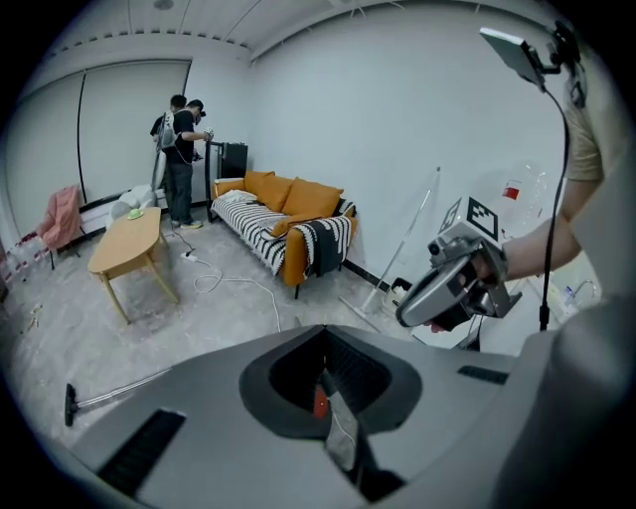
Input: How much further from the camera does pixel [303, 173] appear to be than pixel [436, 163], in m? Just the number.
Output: 0.75
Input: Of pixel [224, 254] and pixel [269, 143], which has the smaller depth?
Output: pixel [224, 254]
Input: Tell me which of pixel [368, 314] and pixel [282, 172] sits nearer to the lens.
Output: pixel [368, 314]
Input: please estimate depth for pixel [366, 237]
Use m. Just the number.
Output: 1.28
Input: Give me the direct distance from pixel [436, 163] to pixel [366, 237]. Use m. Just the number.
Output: 0.78
